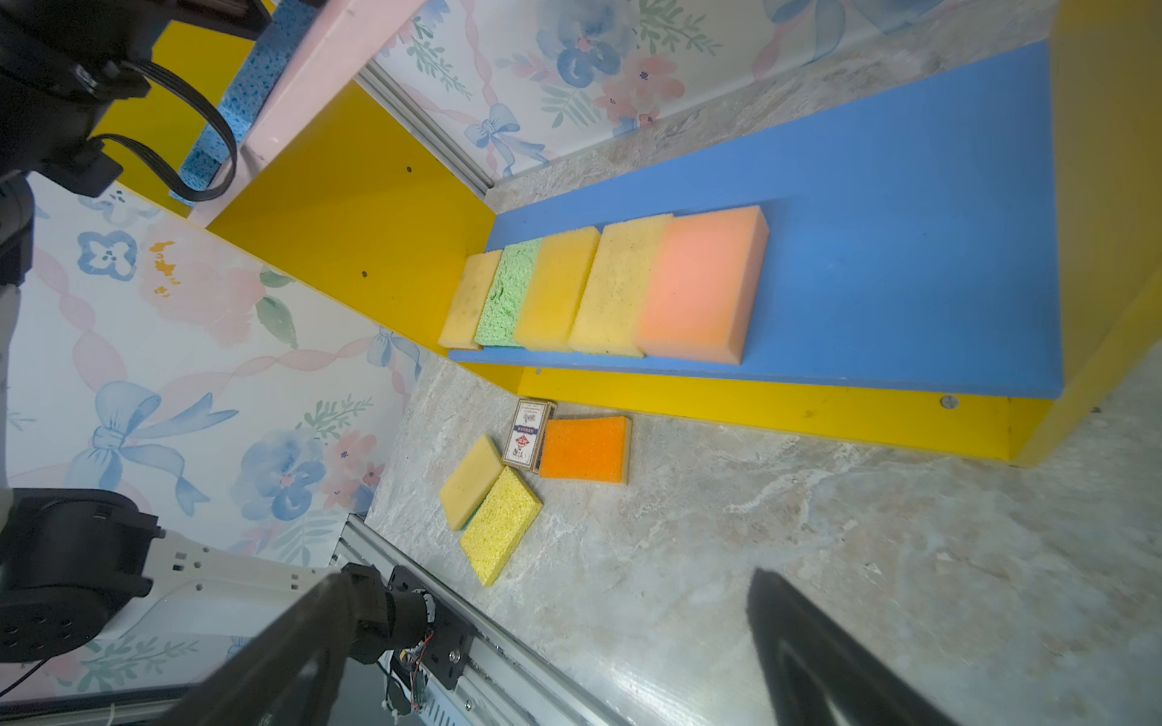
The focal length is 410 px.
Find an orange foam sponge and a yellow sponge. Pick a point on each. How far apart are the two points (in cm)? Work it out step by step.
Orange foam sponge: at (587, 444), depth ≈ 48.1 cm
Yellow sponge: at (510, 507), depth ≈ 52.4 cm
Difference across the image ≈ 12.6 cm
Depth difference = 52.4 - 48.1 = 4.3 cm
Total distance = √(difference across the image² + depth difference²) = √(12.6² + 4.3²) = 13.3 cm
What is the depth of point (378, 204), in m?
0.44
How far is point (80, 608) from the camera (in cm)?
27.7
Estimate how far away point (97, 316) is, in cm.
52.5
